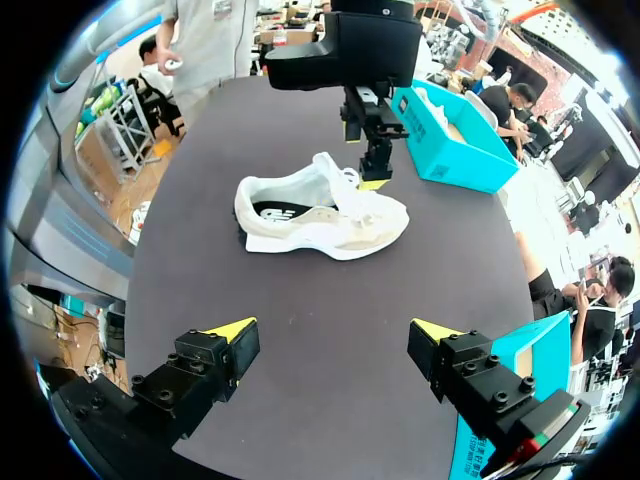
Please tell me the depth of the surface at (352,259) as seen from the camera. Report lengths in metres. 0.359 m
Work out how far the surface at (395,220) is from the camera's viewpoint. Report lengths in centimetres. 33.4 cm
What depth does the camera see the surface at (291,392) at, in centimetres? 25.7 cm
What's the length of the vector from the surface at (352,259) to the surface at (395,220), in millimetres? 98 mm
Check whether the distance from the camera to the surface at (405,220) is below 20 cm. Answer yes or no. no
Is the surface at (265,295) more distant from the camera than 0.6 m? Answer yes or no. no
